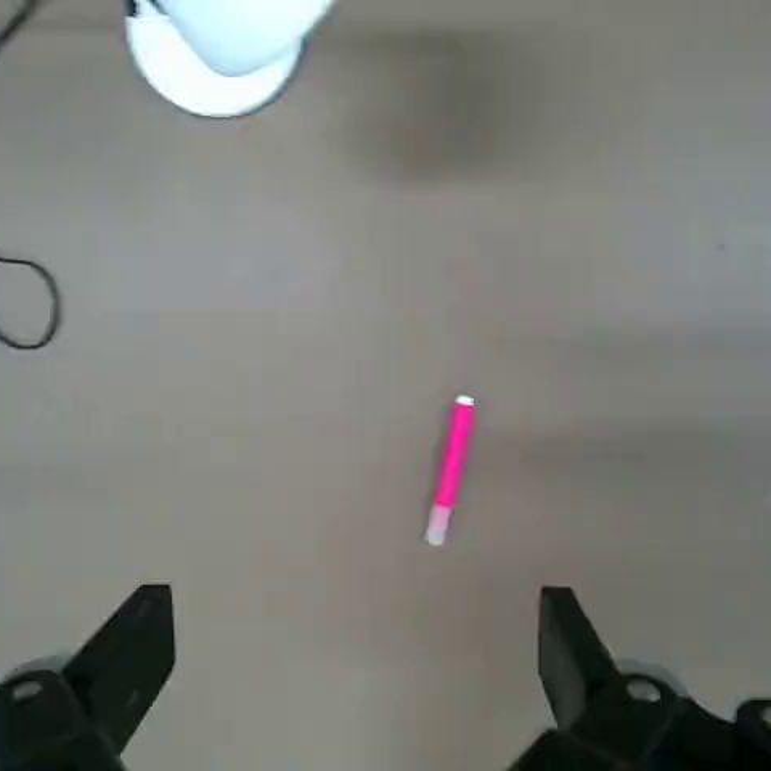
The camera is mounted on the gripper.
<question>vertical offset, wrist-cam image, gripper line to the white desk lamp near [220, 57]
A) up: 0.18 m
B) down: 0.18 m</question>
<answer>A</answer>
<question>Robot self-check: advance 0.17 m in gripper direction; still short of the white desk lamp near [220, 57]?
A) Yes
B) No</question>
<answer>B</answer>
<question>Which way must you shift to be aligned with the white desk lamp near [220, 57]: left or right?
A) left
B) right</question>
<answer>A</answer>
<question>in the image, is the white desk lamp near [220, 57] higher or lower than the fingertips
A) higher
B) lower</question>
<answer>A</answer>
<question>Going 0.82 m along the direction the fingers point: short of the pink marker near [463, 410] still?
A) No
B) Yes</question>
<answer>A</answer>
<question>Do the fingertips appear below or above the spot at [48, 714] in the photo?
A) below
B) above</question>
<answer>B</answer>
